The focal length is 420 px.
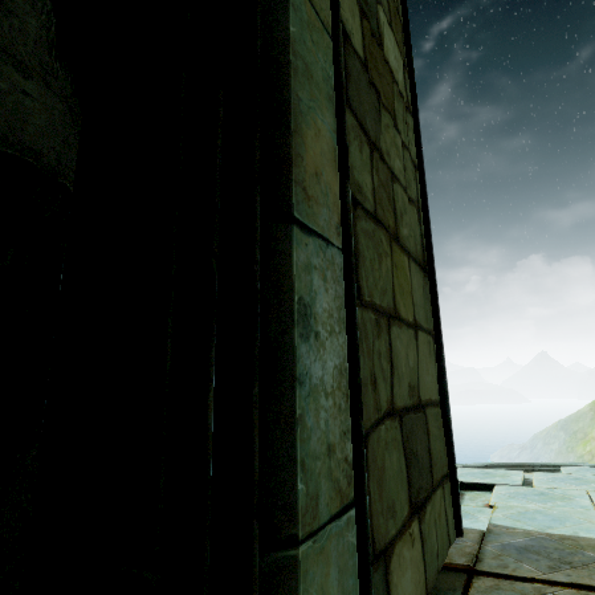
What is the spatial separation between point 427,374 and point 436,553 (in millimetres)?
1032

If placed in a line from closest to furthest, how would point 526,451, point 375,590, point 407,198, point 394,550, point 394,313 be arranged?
point 375,590
point 394,550
point 394,313
point 407,198
point 526,451

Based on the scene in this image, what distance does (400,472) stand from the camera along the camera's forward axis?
208 centimetres

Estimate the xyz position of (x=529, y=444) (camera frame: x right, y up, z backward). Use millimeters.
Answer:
(39584, -24779, -71512)

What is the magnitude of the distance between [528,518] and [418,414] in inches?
79.0

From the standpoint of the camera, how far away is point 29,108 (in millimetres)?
2892

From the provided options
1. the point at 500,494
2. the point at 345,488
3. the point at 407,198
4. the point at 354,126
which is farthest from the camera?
the point at 500,494

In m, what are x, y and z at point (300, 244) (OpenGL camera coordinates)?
(0.01, 0.16, -1.28)

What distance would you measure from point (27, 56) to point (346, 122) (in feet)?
8.76

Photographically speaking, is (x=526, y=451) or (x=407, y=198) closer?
(x=407, y=198)

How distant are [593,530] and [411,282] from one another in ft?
8.13

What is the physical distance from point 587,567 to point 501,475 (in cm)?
308

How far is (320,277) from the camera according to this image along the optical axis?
138cm

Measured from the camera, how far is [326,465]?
1262 millimetres

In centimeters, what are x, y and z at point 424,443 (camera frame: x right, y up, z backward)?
(78, -87, -258)

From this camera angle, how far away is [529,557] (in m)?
2.78

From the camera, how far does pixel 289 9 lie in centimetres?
142

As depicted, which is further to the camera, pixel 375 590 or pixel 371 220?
pixel 371 220

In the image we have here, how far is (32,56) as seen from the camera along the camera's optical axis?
3129 mm

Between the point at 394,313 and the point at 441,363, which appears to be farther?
the point at 441,363

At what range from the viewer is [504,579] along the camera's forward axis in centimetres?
254

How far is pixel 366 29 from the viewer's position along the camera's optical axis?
256cm

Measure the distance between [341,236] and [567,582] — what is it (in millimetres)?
2429
